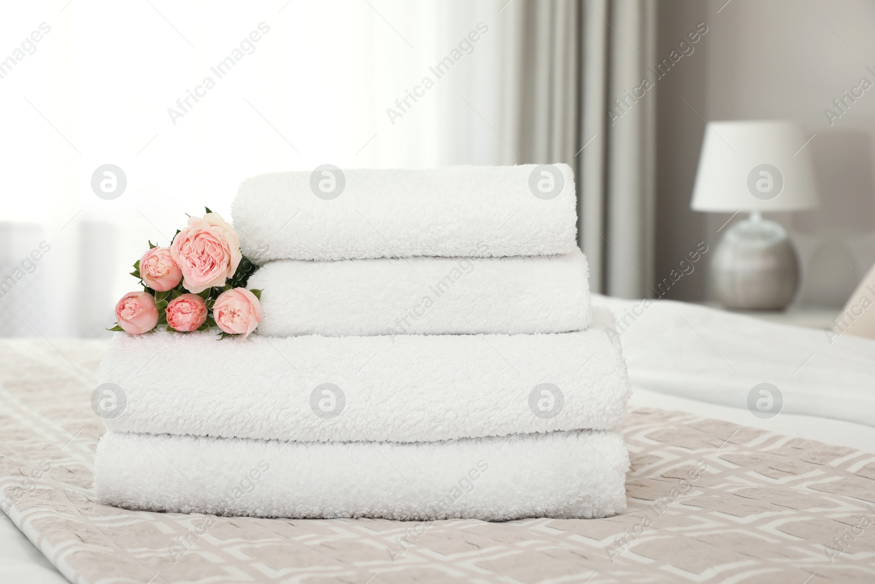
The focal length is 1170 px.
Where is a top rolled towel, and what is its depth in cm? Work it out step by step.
Pixel: (408, 214)
Opposite edges: (234, 216), (576, 208)
Span in pixels = sqrt((576 - 234)^2 + (216 - 208)^2) = 342 px
Actual span: about 25.0 cm
Distance = focal length * actual span / span in pixels = 1170 * 25.0 / 342 = 85.5 cm
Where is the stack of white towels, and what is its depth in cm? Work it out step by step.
Pixel: (383, 362)
Opposite edges: (108, 418), (611, 318)
Span in pixels = sqrt((611 - 108)^2 + (418 - 318)^2) = 513 px
Actual span: about 36.2 cm
Distance = focal length * actual span / span in pixels = 1170 * 36.2 / 513 = 82.6 cm
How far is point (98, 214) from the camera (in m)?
1.913
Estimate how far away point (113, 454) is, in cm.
82.4
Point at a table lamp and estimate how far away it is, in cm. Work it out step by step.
Pixel: (755, 190)
Opposite edges: (753, 122), (755, 309)
Span in pixels = sqrt((755 - 753)^2 + (309 - 122)^2) = 187 px
Actual span: about 31.7 cm
Distance = focal length * actual span / span in pixels = 1170 * 31.7 / 187 = 198.3 cm
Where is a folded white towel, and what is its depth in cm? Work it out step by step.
Pixel: (366, 474)
Opposite edges: (94, 474), (624, 479)
Span in pixels = sqrt((624 - 94)^2 + (479 - 474)^2) = 530 px
Actual span: about 37.1 cm
Distance = focal length * actual span / span in pixels = 1170 * 37.1 / 530 = 81.9 cm
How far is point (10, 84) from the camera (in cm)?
183.1
